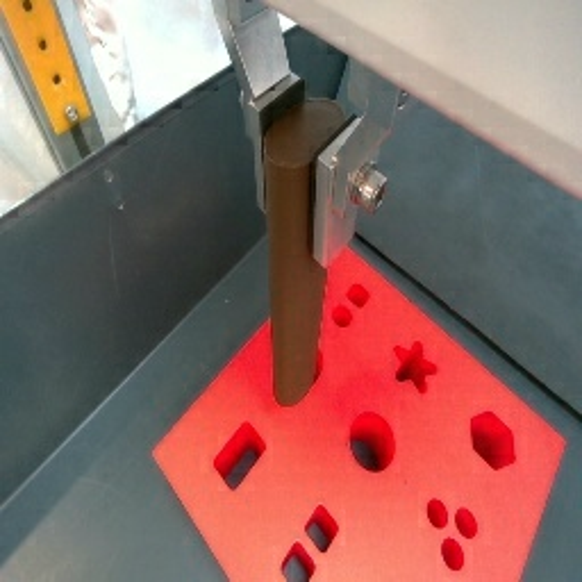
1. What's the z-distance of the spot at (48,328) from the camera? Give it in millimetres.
Estimated at 278 millimetres.
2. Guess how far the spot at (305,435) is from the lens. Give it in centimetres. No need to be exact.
Depth: 27 centimetres.
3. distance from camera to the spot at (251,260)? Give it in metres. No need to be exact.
It's about 0.42 metres away.
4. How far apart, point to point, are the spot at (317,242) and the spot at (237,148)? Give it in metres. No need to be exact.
0.26 metres or so.
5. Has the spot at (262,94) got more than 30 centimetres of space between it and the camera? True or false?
false
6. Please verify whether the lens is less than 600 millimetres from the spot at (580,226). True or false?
true
